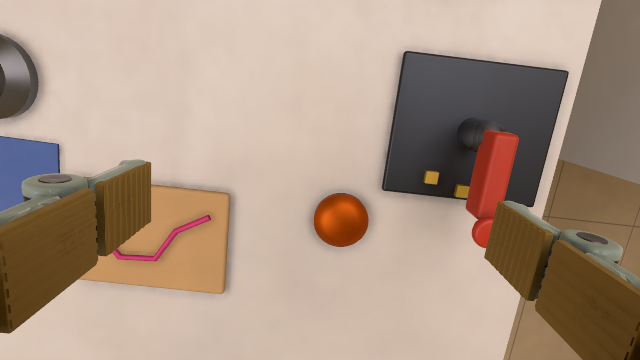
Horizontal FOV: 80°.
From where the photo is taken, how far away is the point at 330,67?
1.142ft

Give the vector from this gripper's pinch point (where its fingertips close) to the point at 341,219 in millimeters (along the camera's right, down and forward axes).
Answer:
(19, 22, 167)

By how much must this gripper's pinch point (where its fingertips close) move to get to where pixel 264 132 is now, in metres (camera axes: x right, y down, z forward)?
(-0.054, -0.061, 0.163)

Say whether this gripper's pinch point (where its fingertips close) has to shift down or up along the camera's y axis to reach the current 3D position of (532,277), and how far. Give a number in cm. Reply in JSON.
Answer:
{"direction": "down", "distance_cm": 2.6}

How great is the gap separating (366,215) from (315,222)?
50 mm

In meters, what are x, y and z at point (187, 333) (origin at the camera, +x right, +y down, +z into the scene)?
(-0.144, 0.167, 0.416)

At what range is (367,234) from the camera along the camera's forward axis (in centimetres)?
38.8

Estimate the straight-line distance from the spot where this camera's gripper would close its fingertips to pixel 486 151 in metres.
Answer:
0.168

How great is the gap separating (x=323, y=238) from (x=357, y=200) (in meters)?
0.050

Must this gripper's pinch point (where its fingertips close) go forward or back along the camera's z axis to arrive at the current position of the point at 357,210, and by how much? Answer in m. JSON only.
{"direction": "forward", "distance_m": 0.168}

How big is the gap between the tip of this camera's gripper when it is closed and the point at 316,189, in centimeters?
17.7

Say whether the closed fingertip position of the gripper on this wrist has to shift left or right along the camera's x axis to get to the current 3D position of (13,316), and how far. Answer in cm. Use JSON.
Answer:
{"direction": "left", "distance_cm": 9.2}

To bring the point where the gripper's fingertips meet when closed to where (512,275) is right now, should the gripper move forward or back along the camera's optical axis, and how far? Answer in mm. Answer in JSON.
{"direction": "back", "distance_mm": 23}

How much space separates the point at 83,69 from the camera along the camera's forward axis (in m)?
0.348

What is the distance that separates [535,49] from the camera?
0.344 metres

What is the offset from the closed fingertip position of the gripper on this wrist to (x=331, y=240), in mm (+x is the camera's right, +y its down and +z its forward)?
(10, 43, 175)

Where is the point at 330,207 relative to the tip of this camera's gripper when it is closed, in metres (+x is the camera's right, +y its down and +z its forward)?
(0.008, 0.010, 0.167)

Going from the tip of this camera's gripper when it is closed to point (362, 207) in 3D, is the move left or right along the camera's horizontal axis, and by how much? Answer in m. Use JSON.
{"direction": "right", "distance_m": 0.039}

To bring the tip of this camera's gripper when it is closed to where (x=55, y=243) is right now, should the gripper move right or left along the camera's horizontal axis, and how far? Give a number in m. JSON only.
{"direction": "left", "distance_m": 0.089}

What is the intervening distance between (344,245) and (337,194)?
2.04 inches
